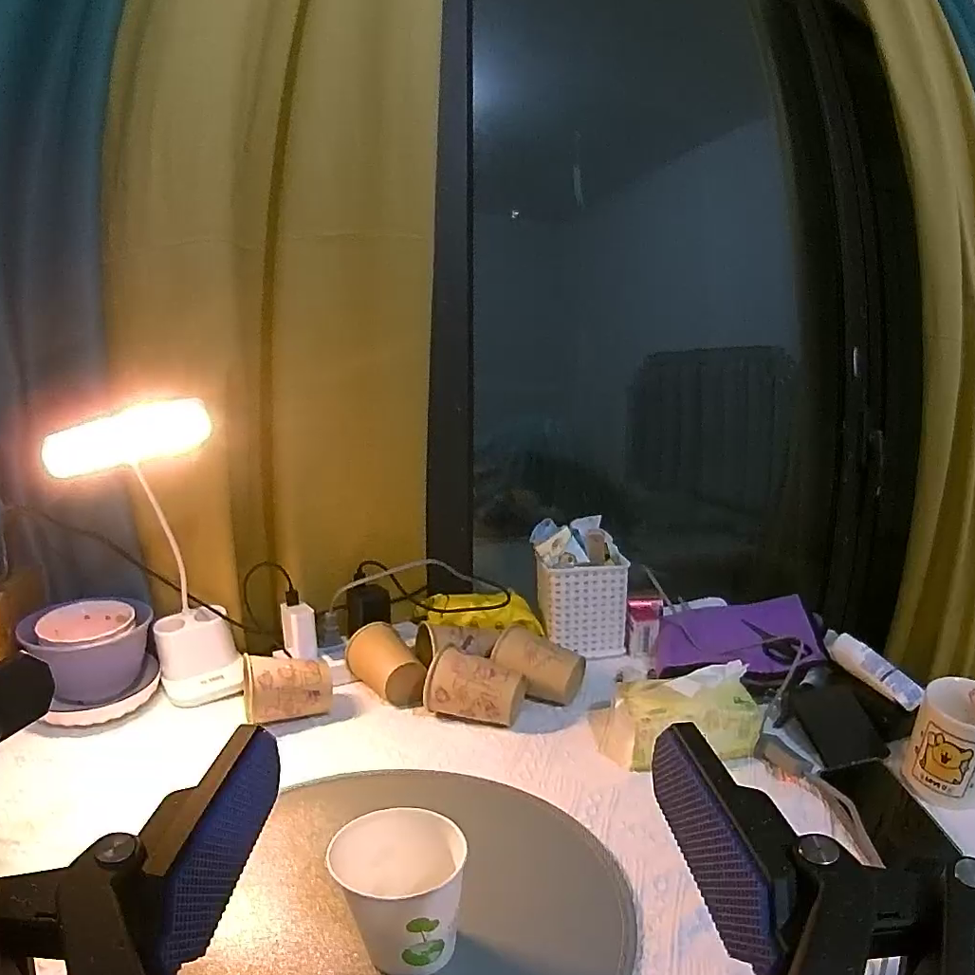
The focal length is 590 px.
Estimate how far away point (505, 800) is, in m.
0.439
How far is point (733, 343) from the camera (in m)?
0.955
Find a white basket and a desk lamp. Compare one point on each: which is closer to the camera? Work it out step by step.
White basket: pixel (580, 603), depth ≈ 66.9 cm
Desk lamp: pixel (196, 651), depth ≈ 60.8 cm
Comparison: 60.8 < 66.9
Answer: desk lamp
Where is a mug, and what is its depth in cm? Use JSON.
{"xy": [960, 723], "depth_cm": 32.5}
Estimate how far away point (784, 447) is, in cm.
107.9
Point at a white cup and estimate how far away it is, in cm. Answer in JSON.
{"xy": [396, 860], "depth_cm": 30.6}
